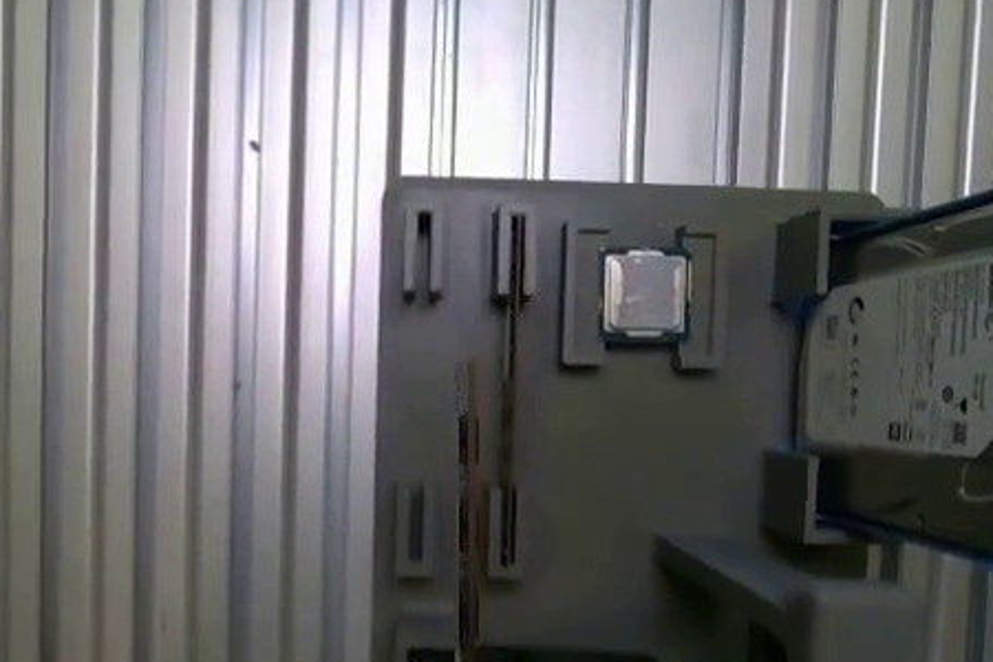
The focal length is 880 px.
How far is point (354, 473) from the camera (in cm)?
36.3
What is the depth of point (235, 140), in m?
0.355
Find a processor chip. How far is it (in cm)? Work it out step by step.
Pixel: (645, 281)
Edge pixels: (645, 250), (645, 340)
Size in pixels = 340 - 250 = 90 px
Real size: about 3.5 cm
Distance = focal length * real size / size in pixels = 880 * 3.5 / 90 = 34.2 cm
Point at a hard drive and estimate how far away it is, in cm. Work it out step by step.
Pixel: (954, 369)
Edge pixels: (948, 547), (956, 220)
Size in pixels = sqrt((956 - 948)^2 + (547 - 220)^2) = 327 px
Real size: about 9.8 cm
Distance = focal length * real size / size in pixels = 880 * 9.8 / 327 = 26.4 cm
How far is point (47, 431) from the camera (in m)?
0.361
